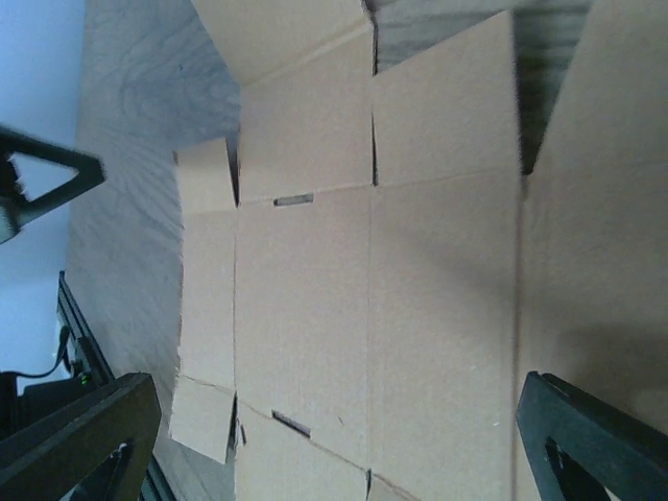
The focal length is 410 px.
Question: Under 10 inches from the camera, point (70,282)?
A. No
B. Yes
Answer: A. No

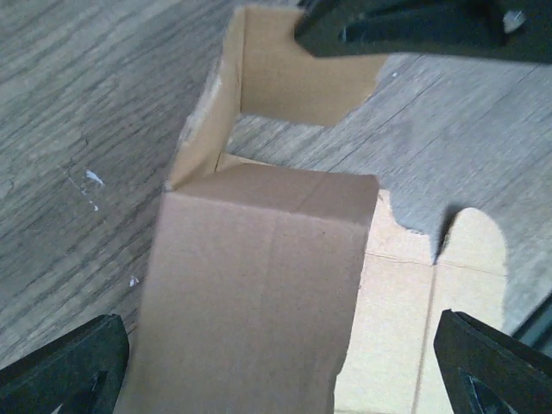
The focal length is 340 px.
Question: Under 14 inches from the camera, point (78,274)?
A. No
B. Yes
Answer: B. Yes

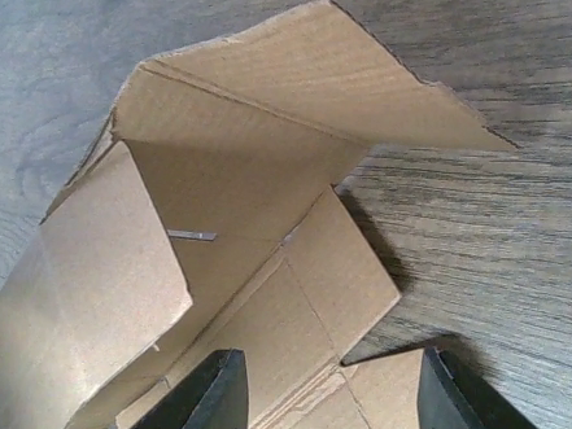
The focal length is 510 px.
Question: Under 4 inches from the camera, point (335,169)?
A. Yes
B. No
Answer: B. No

